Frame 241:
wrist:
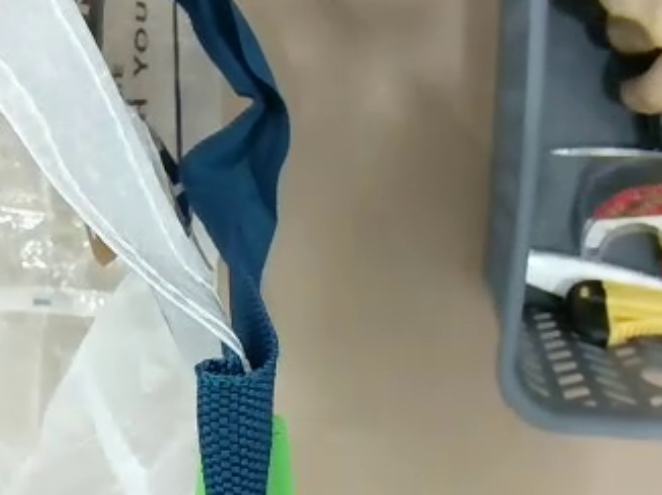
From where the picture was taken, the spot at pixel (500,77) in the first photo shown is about 13.4 inches away.
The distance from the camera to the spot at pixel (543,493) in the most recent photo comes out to 15.0 inches.
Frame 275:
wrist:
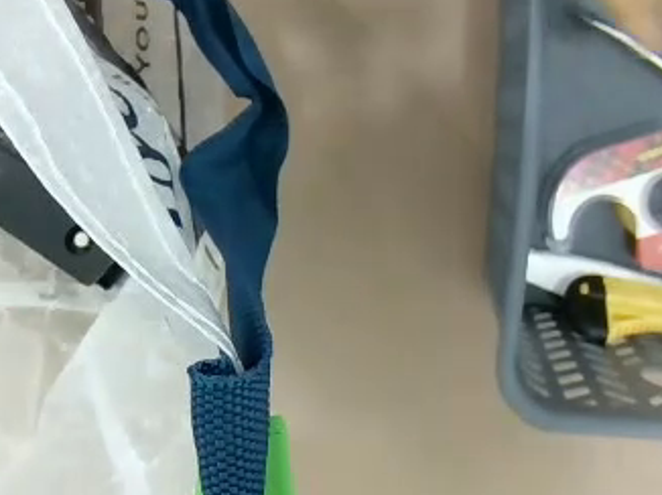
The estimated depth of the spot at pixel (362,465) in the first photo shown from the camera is 14.9 inches.
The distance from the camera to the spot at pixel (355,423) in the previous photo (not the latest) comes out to 14.8 inches.
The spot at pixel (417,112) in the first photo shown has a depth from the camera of 13.8 inches.
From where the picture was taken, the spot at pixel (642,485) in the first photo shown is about 14.9 inches away.
